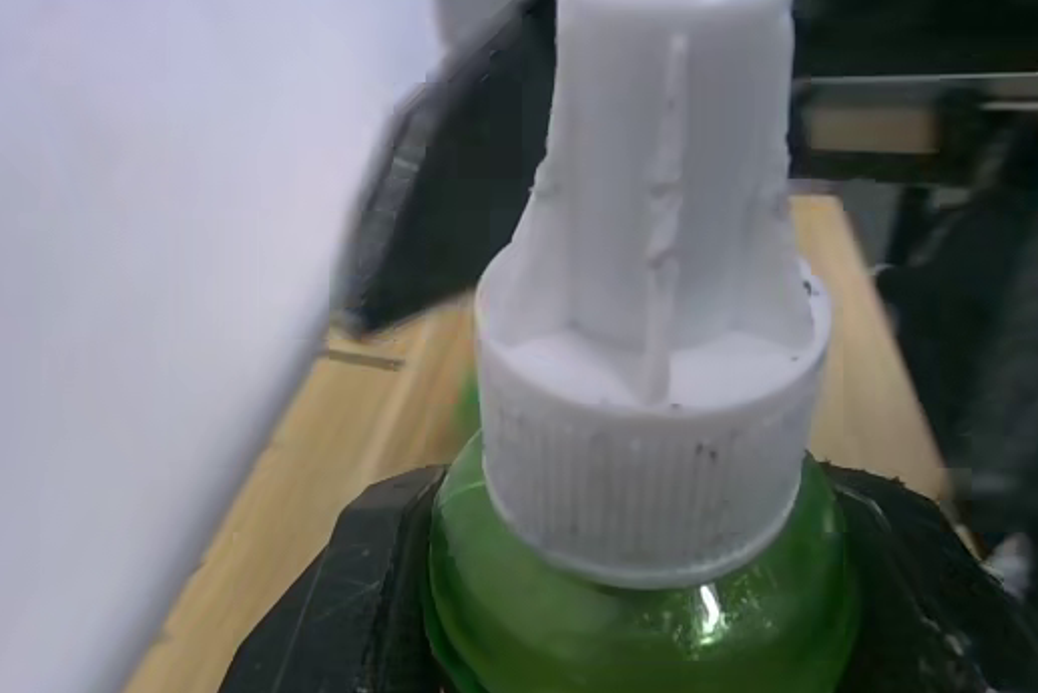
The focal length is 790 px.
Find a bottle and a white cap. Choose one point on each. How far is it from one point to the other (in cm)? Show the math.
Bottle: pixel (641, 607), depth ≈ 6.1 cm
White cap: pixel (655, 316), depth ≈ 5.4 cm
Difference in the image plane ≈ 2.2 cm
Depth difference = 6.1 − 5.4 = 0.7 cm
Straight-line distance = √(difference in the image plane² + depth difference²) = √(2.2² + 0.7²) = 2.3 cm
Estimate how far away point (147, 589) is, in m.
0.277
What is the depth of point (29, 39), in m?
0.213
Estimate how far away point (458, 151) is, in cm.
9.3
